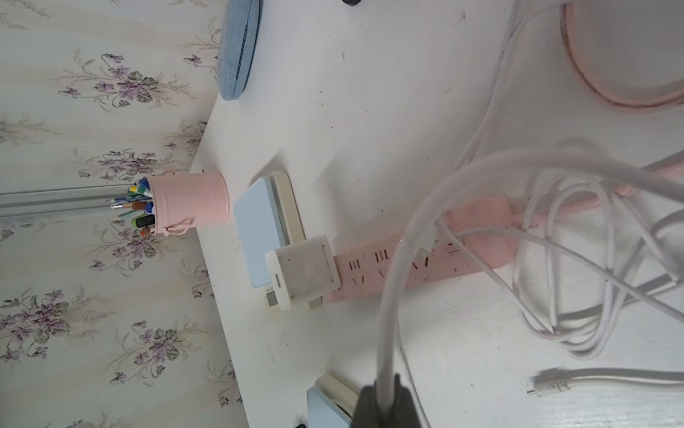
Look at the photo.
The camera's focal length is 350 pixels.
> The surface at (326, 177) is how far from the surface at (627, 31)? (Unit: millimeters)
295 mm.
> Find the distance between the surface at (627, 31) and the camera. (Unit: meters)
0.164 m.
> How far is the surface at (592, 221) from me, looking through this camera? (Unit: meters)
0.190 m.
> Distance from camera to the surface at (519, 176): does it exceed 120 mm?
Yes.
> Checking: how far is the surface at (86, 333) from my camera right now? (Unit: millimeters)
743 mm.
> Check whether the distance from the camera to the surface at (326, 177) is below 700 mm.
Yes.
